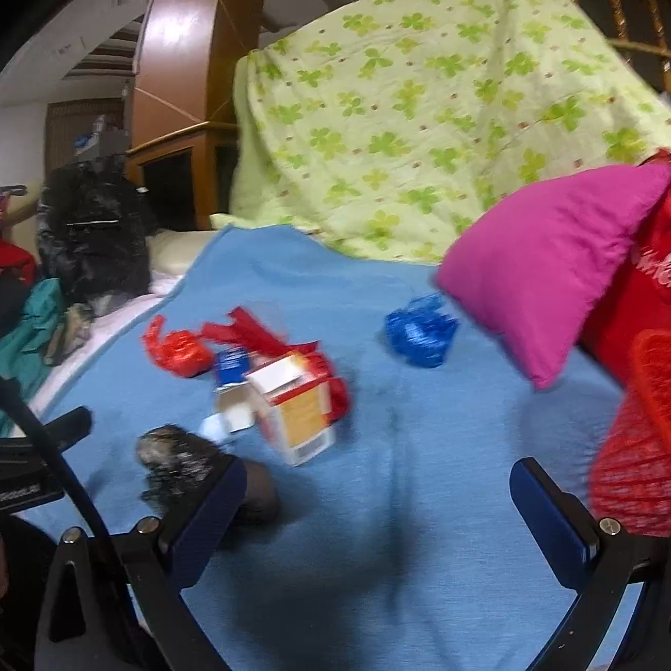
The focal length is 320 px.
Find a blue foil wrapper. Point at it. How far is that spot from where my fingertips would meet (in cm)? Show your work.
Where the fingertips would meet: at (378, 451), depth ~ 12.9 cm
Blue foil wrapper: at (417, 332), depth ~ 35.0 cm
Ahead = object depth - fingertip depth = 35.0 - 12.9 = 22.1 cm
Right of the fingertips ~ 4.6 cm
Down from the fingertips ~ -7.2 cm
Total distance = sqrt(ahead**2 + right**2 + down**2) = sqrt(22.1**2 + 4.6**2 + (-7.2)**2) = 23.7 cm
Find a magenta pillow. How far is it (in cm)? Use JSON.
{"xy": [532, 266], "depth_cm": 35.8}
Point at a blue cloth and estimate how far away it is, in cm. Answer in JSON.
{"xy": [400, 555], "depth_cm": 20.0}
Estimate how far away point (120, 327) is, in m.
0.484
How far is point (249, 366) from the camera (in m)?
0.295
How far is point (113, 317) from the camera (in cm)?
52.3
